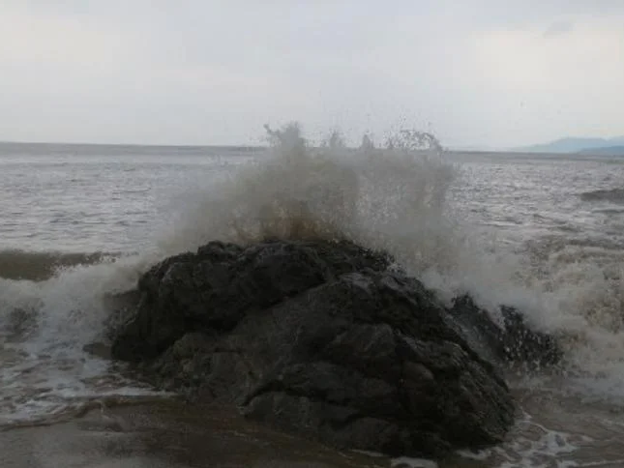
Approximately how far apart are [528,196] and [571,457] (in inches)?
861

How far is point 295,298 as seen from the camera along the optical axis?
5.53 metres

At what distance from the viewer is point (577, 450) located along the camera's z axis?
4615mm

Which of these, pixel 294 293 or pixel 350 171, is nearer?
pixel 294 293

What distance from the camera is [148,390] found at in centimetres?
557

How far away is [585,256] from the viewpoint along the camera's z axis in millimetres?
10631

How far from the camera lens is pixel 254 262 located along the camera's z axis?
583 centimetres

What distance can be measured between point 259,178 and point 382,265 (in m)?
1.87

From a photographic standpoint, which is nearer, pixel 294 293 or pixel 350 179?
pixel 294 293

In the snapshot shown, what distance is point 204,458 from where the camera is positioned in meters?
4.22

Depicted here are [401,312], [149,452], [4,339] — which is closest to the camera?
[149,452]

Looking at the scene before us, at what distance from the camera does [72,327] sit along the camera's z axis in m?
7.21

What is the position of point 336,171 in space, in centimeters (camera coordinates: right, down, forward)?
(28, -72, 747)

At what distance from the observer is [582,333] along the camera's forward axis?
689 cm

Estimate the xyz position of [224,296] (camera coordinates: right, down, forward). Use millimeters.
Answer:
(-783, 561, 5814)

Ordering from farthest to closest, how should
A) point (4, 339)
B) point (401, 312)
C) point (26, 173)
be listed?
point (26, 173)
point (4, 339)
point (401, 312)

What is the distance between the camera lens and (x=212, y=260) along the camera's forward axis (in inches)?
237

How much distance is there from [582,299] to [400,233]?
7.65 feet

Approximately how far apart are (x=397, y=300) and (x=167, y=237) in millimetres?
3585

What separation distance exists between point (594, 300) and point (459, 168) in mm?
2239

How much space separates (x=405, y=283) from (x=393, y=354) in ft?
2.92

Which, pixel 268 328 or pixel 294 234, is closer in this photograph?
pixel 268 328

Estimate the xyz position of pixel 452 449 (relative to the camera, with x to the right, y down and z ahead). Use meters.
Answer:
(0.97, 1.49, 4.48)
